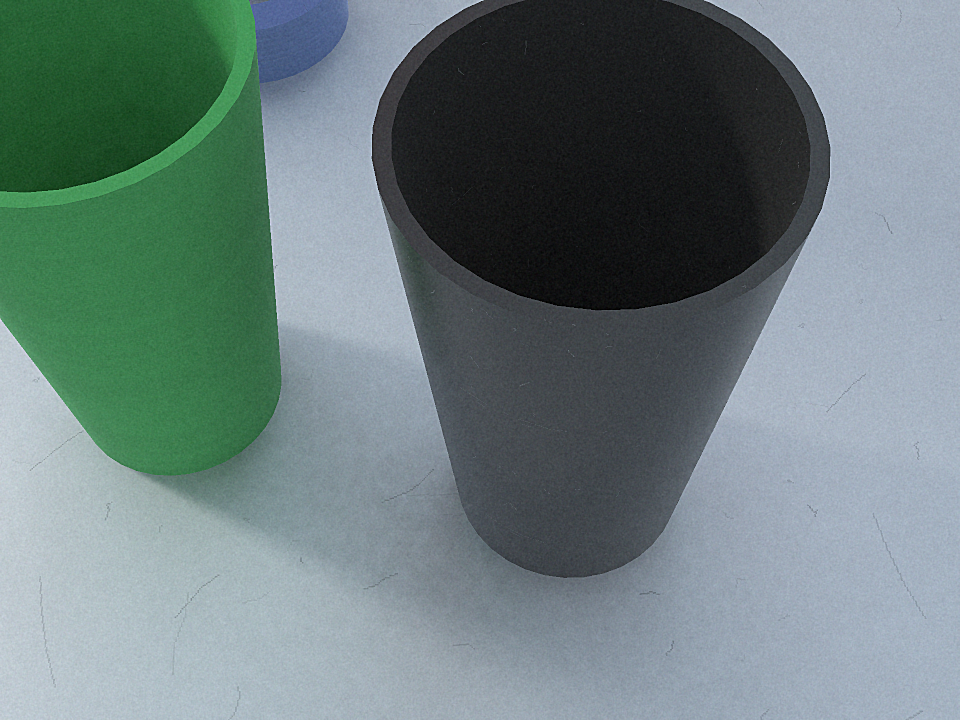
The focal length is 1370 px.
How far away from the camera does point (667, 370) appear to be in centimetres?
20.6

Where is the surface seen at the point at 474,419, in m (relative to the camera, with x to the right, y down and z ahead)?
(-0.001, 0.010, 0.236)

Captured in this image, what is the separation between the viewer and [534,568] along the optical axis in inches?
11.39

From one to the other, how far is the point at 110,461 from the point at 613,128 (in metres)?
0.14

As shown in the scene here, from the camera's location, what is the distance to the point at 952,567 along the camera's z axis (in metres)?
0.29

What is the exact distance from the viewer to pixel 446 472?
305 mm

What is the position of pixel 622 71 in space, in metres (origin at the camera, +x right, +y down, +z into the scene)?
(0.025, -0.050, 0.239)

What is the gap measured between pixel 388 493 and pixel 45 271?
0.10m

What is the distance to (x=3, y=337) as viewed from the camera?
0.33m

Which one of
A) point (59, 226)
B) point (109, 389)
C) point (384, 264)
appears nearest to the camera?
point (59, 226)

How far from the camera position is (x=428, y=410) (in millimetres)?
313

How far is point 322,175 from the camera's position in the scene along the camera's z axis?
35.0 cm

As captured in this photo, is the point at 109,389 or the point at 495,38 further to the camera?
the point at 109,389

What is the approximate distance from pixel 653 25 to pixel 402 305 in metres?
0.12

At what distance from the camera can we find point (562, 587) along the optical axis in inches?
11.40

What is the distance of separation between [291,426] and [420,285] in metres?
0.11

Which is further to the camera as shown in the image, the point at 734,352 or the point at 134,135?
the point at 134,135
